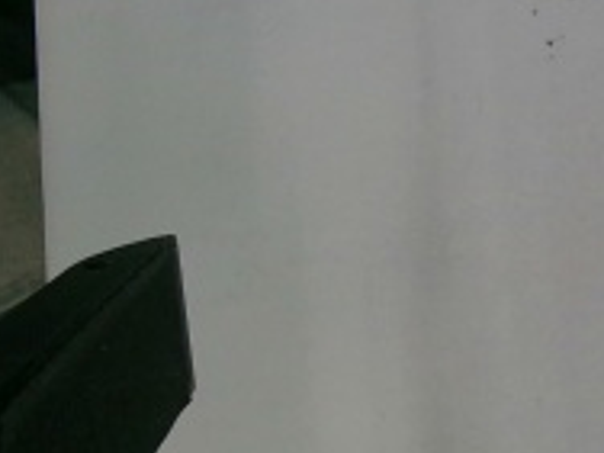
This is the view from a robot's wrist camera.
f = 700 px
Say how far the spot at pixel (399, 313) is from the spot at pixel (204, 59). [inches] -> 4.6in.
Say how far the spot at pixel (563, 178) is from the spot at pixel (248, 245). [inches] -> 4.6in.
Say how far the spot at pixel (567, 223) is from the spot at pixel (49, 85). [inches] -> 7.6in.
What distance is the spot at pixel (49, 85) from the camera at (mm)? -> 274mm.
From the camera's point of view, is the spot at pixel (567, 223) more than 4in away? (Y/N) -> Y.
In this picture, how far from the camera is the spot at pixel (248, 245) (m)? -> 0.258m.
